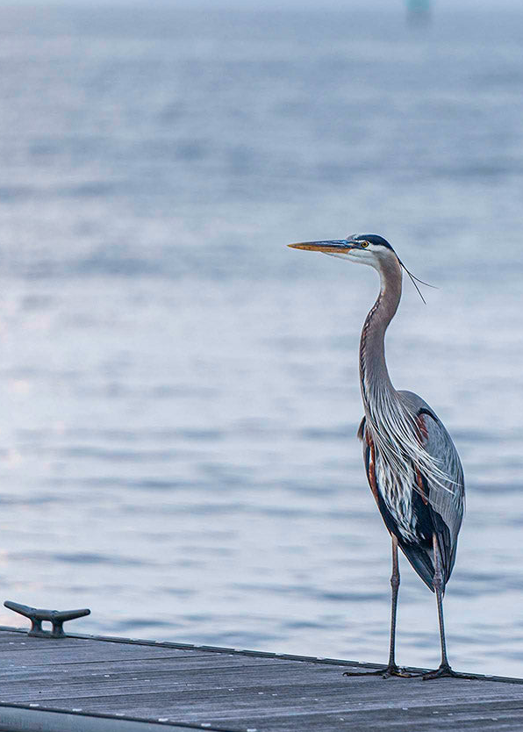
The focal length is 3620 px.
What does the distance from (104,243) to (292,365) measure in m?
26.1

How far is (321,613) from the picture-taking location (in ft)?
74.4

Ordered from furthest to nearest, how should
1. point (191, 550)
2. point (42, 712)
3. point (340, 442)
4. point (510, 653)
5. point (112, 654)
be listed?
point (340, 442), point (191, 550), point (510, 653), point (112, 654), point (42, 712)

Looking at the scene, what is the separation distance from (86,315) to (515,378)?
1039 centimetres

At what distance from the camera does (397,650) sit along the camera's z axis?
21.0m

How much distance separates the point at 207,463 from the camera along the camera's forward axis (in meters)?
31.4

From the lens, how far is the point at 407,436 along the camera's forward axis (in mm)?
14263

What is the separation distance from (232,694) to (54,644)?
7.00 feet

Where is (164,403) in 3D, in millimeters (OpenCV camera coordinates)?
(-985, 379, 36729)

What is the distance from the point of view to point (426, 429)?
14.4m

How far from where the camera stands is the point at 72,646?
15.3 meters

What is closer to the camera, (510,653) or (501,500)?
(510,653)

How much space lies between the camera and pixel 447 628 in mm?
21798

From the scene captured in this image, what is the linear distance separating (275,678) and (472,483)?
16056mm

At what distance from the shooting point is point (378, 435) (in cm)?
1433

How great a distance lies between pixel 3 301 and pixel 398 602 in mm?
28952

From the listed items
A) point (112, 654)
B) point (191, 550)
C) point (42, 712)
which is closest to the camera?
point (42, 712)

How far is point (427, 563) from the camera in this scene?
14586mm

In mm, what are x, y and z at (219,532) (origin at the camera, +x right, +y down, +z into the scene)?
(-310, 1238, 26932)

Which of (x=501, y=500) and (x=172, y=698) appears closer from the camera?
(x=172, y=698)

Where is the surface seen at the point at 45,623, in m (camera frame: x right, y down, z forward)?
(-1.16, 1.38, 19.39)

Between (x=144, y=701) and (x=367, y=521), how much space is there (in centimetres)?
1445

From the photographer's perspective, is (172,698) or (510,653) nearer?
(172,698)
